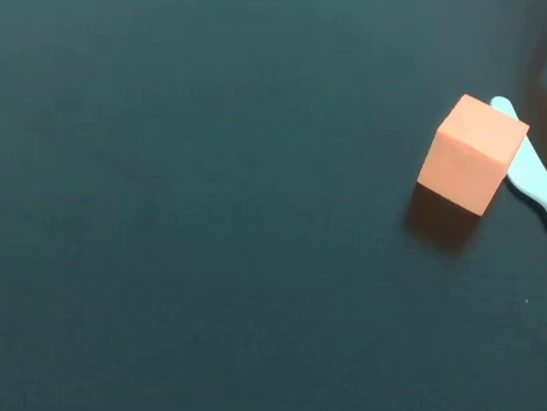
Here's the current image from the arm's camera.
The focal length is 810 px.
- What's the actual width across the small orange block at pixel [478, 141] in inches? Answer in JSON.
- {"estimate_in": 1.5}
